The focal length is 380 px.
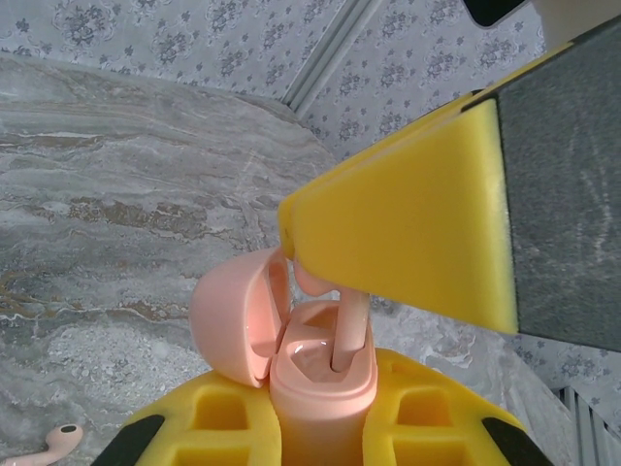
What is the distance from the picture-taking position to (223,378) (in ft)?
0.25

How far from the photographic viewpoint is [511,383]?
0.52 meters

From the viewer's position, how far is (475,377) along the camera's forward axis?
477mm

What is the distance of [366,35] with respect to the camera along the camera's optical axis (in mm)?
713

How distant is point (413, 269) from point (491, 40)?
68.7 centimetres

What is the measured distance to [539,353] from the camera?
2.132ft

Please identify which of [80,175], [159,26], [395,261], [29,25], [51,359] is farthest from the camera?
[159,26]

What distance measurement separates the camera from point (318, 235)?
0.07 m

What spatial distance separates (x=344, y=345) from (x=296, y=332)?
0.038 ft

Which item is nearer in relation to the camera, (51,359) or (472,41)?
(51,359)

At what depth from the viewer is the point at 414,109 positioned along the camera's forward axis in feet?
2.27

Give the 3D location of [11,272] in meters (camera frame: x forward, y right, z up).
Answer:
(0.234, -0.189, -0.024)

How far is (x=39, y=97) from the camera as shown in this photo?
352 mm

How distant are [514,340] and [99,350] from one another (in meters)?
0.66

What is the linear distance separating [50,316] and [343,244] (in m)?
0.24

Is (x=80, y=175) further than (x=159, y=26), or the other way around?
(x=159, y=26)

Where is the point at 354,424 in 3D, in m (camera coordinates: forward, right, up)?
(0.069, 0.007, -0.035)

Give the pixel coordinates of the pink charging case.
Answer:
[320,389]

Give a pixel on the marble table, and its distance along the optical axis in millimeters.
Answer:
(107,374), 228 millimeters
